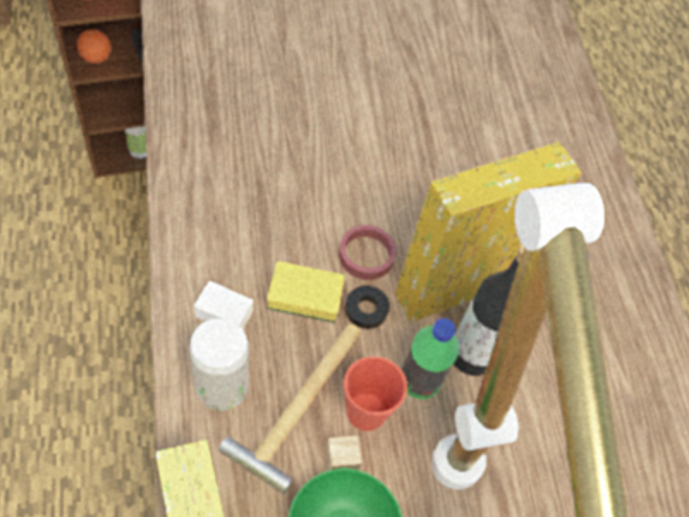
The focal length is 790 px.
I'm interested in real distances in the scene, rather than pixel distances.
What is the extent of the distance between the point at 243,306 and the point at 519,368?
18.85 inches

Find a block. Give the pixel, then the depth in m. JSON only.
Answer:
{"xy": [344, 452], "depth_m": 1.093}

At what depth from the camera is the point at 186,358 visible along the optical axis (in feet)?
3.90

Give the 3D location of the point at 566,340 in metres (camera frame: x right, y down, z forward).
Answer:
(0.195, 0.072, 0.693)

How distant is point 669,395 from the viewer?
1242 millimetres

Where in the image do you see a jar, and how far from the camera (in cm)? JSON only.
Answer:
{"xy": [220, 363], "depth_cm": 102.5}

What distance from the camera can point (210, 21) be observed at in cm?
157.1

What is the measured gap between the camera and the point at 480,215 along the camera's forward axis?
1.05 m

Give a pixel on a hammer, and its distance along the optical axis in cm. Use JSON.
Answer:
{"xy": [289, 419], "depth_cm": 112.7}

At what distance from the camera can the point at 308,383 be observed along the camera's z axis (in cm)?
116.2

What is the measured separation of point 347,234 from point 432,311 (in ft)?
0.62

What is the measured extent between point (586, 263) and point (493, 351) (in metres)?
0.20

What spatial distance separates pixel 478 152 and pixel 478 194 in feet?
1.49

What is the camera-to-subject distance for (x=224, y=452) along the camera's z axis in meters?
1.10

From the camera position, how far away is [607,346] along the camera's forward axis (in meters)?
1.28

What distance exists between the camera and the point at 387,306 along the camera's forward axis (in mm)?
1252

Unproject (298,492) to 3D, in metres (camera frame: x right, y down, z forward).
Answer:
(-0.063, 0.314, 1.050)
